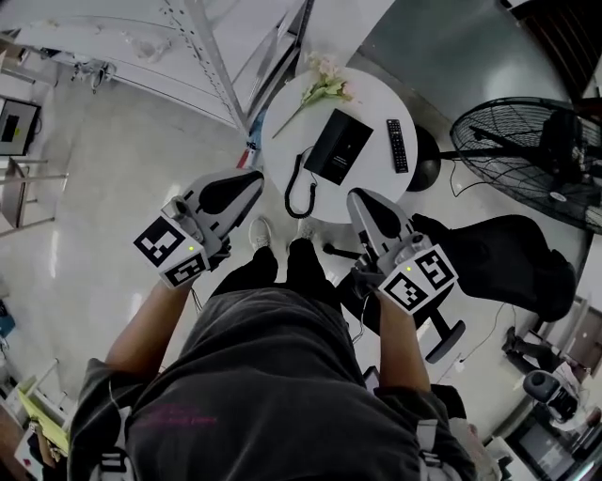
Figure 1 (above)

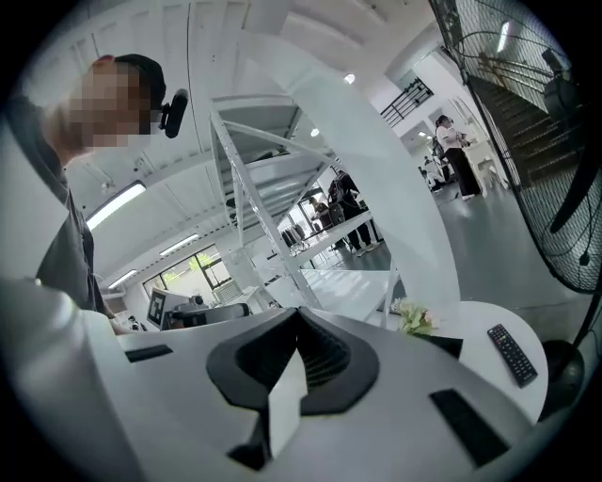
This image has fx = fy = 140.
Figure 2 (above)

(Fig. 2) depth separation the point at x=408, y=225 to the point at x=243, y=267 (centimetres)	397.3
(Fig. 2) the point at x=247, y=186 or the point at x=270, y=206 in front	point at x=247, y=186
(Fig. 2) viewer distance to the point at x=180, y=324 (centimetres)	16.5
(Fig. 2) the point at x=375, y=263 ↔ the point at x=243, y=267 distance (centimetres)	400.5
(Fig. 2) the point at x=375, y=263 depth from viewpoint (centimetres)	191.9
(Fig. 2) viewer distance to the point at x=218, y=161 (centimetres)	84.8
